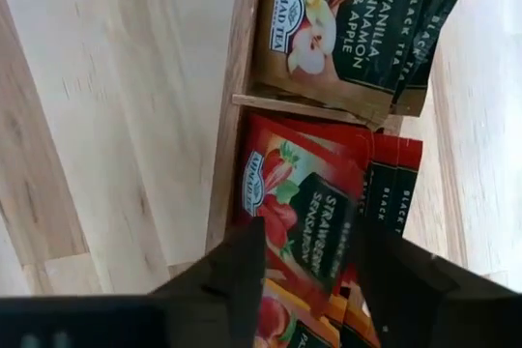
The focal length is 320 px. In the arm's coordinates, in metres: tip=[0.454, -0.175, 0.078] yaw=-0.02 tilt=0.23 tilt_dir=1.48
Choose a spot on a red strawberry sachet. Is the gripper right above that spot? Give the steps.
Red strawberry sachet: at (302, 209)
Going straight down, the gripper lands at: (308, 210)
Error right in the image ≈ -0.003 m
Error up in the image ≈ 0.000 m
Image right, in the arm's axes = (cos(yaw), sin(yaw)) = (cos(-0.02), sin(-0.02)) = (1.000, -0.020)
Image up, in the arm's axes = (-sin(yaw), cos(yaw)) = (0.020, 1.000)
Move = error right × image right + error up × image up = -0.003 × (1.000, -0.020) + 0.000 × (0.020, 1.000) = (-0.003, 0.000) m
Goal = tip + move = (0.454, -0.175) + (-0.003, 0.000) = (0.451, -0.175) m
Length of the move = √((-0.003)² + 0.000²) = 0.003 m
Lined up (within 0.02 m)? 0.003 < 0.02, so yes
